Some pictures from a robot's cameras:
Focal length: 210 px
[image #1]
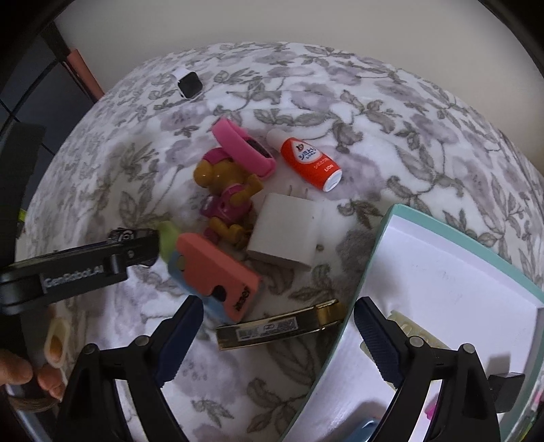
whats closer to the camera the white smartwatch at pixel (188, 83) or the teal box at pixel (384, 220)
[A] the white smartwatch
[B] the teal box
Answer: [B]
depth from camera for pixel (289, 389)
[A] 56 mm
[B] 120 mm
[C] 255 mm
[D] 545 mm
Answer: [B]
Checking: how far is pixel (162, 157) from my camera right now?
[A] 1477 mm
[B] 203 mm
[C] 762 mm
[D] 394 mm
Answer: [B]
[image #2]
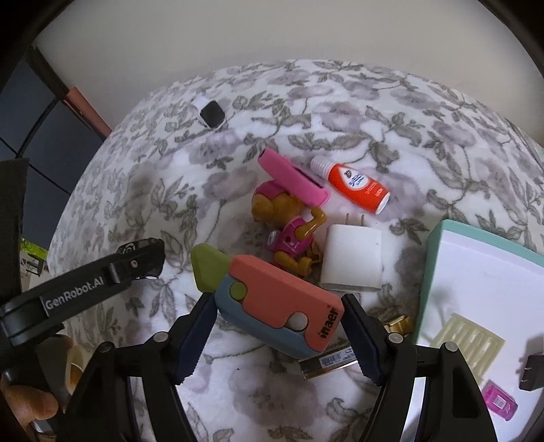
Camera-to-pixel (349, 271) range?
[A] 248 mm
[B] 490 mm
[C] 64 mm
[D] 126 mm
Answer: [D]
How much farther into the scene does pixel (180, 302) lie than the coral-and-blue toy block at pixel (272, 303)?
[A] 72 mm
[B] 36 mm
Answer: [A]
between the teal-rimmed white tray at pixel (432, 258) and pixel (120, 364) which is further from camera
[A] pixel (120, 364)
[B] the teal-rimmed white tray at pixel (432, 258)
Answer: [B]
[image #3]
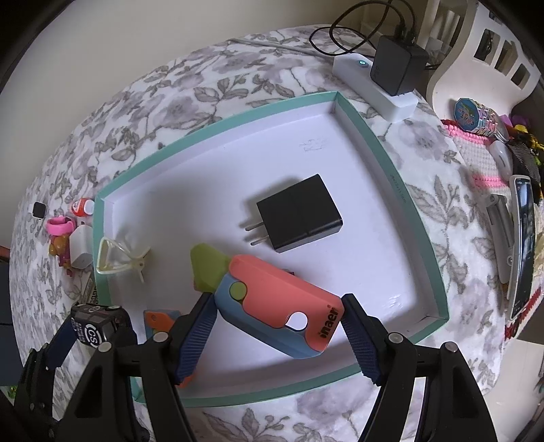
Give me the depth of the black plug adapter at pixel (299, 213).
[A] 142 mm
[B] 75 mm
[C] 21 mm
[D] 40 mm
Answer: [A]
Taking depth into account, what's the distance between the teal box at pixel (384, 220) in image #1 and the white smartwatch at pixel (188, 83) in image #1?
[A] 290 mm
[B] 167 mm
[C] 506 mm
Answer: [A]
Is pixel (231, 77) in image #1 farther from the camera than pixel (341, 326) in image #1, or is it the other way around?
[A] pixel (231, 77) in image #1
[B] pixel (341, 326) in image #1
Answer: [A]
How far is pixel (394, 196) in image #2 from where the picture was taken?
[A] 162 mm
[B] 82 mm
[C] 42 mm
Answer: [A]
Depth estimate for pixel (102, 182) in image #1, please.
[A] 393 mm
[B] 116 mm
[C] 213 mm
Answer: [C]
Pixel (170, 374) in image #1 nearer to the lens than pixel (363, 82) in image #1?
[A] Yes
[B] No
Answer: [A]
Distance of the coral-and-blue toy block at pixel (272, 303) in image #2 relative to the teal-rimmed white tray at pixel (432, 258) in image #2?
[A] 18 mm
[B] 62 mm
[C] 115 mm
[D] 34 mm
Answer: [C]
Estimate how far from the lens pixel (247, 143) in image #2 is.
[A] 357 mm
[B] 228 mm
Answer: [B]
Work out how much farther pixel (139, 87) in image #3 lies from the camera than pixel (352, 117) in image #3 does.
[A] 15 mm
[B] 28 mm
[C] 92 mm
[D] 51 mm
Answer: [C]
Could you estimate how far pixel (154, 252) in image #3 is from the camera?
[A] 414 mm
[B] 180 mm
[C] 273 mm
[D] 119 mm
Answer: [B]
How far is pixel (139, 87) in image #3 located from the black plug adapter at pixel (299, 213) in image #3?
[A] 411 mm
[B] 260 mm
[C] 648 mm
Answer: [A]
